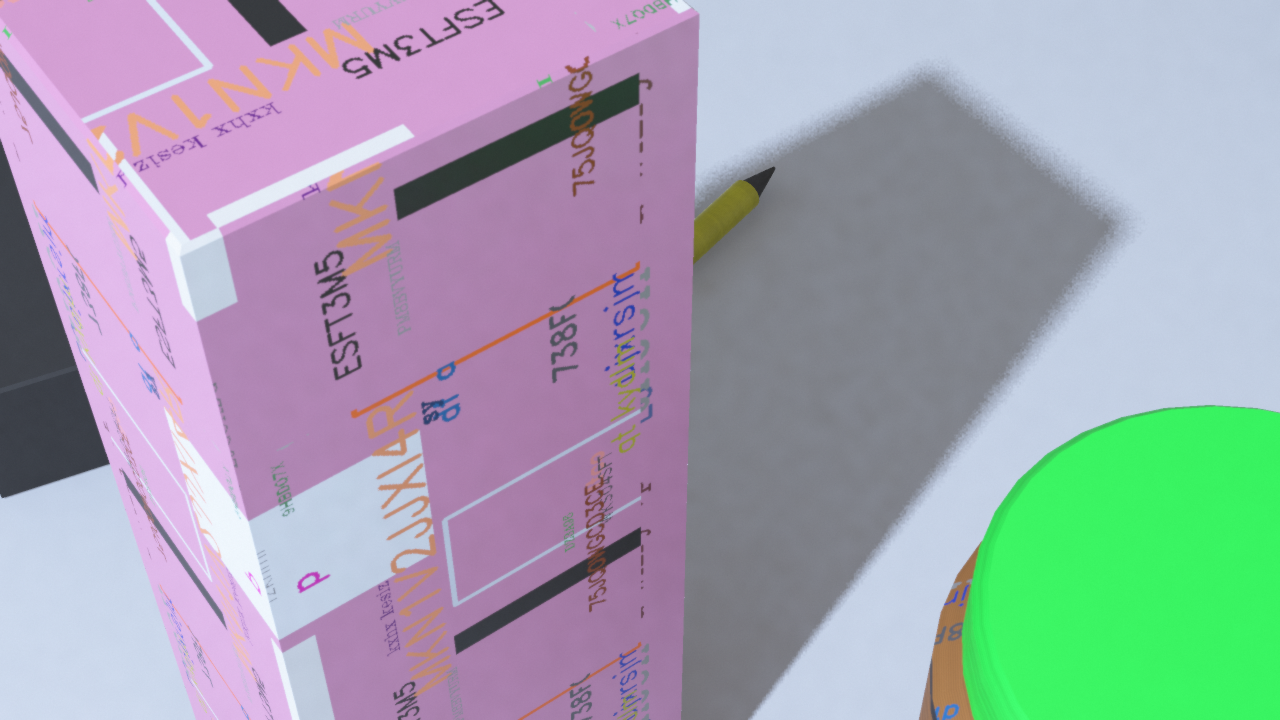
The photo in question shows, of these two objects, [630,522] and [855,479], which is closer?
[630,522]

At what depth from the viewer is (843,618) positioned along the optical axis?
1.449 feet

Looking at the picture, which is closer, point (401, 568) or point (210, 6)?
point (210, 6)

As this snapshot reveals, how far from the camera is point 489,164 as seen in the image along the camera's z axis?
24.3cm

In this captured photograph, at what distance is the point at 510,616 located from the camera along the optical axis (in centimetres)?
31.6

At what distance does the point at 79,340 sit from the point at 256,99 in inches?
3.41

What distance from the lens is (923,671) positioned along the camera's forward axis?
432 mm

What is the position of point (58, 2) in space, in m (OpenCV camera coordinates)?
(-0.075, -0.046, 0.250)

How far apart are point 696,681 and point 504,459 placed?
6.25 inches

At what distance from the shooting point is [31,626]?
1.446 ft

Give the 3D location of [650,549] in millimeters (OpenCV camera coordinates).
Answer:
(2, 32, 330)

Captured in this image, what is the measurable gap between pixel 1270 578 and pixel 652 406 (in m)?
0.10

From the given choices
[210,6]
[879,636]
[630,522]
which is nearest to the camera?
[210,6]

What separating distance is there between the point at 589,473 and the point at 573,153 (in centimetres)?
6.8

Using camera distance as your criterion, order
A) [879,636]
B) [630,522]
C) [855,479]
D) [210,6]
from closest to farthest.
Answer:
[210,6]
[630,522]
[879,636]
[855,479]

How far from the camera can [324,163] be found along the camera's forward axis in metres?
0.23

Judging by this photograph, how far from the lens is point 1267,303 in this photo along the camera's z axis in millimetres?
506

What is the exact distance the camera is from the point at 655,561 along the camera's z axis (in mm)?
334

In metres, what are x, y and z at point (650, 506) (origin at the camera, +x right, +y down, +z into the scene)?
(0.002, 0.024, 0.321)

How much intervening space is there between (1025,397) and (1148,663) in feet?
0.76

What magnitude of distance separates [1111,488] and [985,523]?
0.18 m

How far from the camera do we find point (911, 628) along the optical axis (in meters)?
0.44
